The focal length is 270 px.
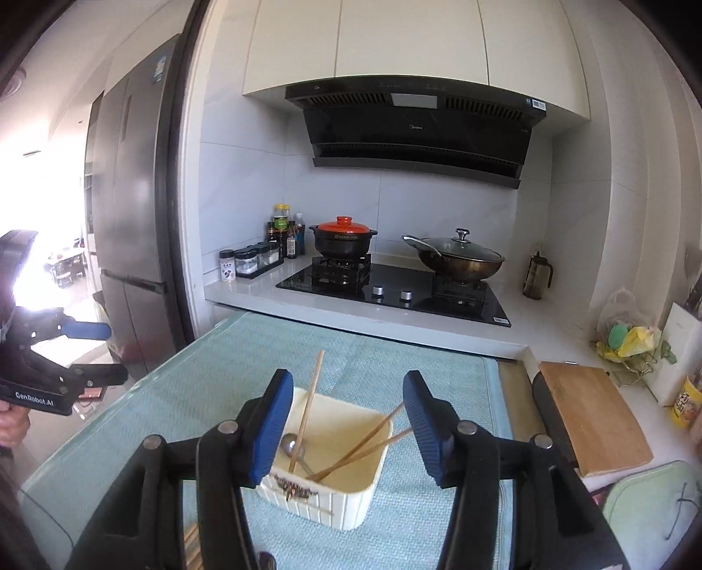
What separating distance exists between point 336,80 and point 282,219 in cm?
64.6

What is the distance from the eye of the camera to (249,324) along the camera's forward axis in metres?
0.735

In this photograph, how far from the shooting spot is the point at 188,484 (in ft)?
0.924

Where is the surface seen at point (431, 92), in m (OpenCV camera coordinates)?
(0.255, -0.639, 0.600)

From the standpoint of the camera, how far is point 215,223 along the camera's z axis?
832mm

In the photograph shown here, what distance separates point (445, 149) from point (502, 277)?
60.2 cm

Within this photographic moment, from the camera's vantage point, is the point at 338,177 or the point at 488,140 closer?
the point at 488,140

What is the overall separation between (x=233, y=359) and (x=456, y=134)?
1014 mm

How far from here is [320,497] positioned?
222 mm

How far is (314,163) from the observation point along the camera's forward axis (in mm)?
1052

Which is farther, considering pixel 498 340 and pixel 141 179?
pixel 141 179

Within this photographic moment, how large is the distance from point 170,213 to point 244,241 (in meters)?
0.355

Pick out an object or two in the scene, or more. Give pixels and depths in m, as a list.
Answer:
- box [333,478]: 0.323 m
- chopsticks [306,412]: 0.325 m
- fridge [131,211]: 0.782 m
- metal spoon [288,446]: 0.344 m

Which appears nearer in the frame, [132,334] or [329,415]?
[329,415]

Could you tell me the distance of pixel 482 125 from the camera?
709 millimetres

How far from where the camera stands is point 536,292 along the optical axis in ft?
2.979

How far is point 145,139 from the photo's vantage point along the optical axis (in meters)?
0.644

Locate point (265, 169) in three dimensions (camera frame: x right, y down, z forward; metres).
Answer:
(-0.350, -0.579, 1.026)
